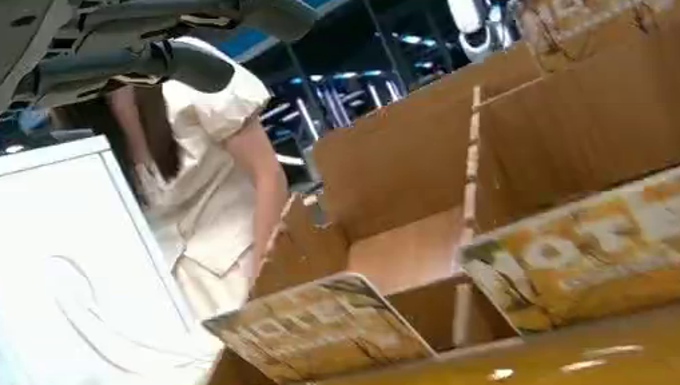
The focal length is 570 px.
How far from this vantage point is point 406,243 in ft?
0.911

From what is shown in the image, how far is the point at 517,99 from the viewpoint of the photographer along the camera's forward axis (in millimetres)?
253

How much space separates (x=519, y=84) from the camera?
268 mm

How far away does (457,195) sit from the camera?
0.286 meters

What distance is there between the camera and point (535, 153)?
0.849 feet

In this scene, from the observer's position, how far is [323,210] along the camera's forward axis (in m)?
0.297

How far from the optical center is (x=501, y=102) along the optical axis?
0.255 meters
